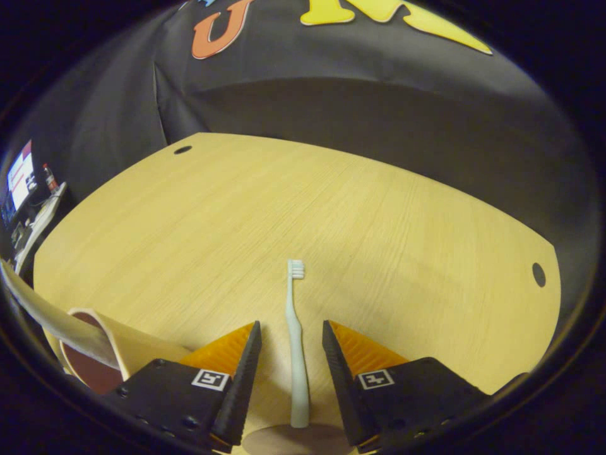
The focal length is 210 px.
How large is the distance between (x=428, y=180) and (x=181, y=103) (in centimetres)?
90.4

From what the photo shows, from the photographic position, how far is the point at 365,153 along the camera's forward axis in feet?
1.183

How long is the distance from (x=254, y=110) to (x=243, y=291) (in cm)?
46.8

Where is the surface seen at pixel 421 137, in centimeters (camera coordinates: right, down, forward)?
(20.6, -17.6, 27.0)

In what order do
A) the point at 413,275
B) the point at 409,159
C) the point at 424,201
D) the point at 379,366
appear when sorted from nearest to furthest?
the point at 379,366 → the point at 413,275 → the point at 424,201 → the point at 409,159

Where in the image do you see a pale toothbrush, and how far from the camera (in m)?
(296,345), 0.129 m

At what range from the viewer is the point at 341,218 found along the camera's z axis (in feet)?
0.774

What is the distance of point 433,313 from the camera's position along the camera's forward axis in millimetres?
143

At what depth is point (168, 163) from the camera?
1.395 feet

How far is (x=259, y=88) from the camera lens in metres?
0.344

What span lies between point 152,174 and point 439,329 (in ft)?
2.069

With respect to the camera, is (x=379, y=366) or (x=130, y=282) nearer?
(x=379, y=366)

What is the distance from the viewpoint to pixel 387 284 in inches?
6.72

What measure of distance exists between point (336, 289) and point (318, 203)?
0.426 ft

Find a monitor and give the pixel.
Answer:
[17,183]

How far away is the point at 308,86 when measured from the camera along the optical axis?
303mm

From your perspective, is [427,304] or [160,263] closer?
[427,304]

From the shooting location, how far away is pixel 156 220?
255mm

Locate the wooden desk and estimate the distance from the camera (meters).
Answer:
[381,222], 0.232 meters

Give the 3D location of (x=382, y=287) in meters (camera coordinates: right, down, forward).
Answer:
(0.074, 0.062, 0.169)

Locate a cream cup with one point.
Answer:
[141, 344]
